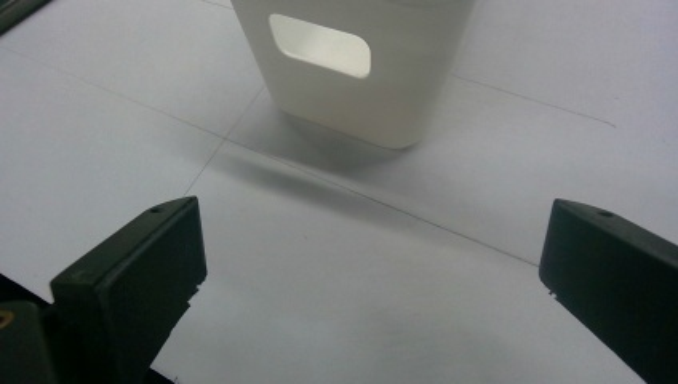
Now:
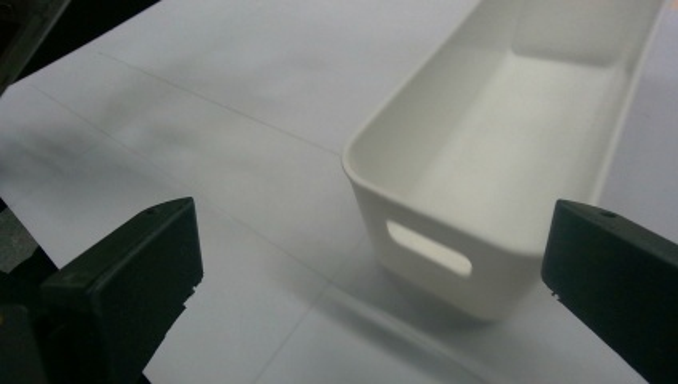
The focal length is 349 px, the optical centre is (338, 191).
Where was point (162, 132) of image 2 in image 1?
out of view
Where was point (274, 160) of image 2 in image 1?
[146, 18]
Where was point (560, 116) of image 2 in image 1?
out of view
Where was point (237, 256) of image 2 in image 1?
[108, 127]
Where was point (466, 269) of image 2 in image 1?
[366, 66]
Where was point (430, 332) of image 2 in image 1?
[340, 172]
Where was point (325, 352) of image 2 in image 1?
[225, 210]
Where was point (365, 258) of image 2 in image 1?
[264, 110]
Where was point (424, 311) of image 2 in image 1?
[333, 153]
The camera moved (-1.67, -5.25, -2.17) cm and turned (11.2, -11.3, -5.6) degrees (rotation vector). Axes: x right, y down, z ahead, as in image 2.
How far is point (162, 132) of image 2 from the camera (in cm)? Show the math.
In image 1: out of view, so can't triangulate
Estimated depth ≈ 35.6 cm
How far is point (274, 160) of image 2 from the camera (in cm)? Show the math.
In image 1: (146, 18)
Lens distortion: small
With the camera's turn undone = (146, 18) rotated by (-11.2, 11.3, 5.6) degrees = (250, 94)
Shift in y = 94 - 160 = -66 px
Pixels from centre = 94 - 191 = -97 px
Depth = (focal length * move down - pixels from centre * move ahead) / shift = (349 * (-5.25) - (-97) * (-2.17)) / (-66) = (-1832.25 - 210.49) / (-66) = -2042.74 / (-66) = 31.0 cm
